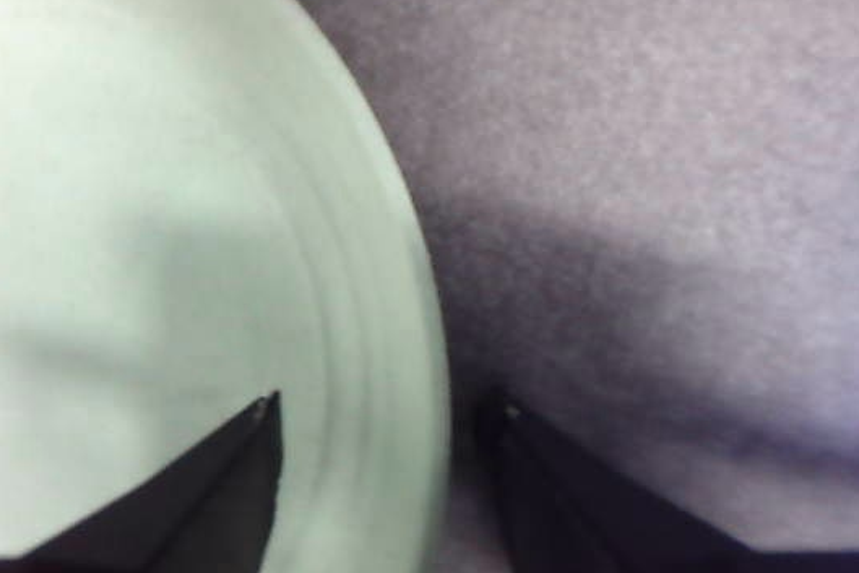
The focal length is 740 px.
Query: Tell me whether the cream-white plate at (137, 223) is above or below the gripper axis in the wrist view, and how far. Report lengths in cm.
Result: Jog 2.7cm up.
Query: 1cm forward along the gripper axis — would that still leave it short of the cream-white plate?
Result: Yes
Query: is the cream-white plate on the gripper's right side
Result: No
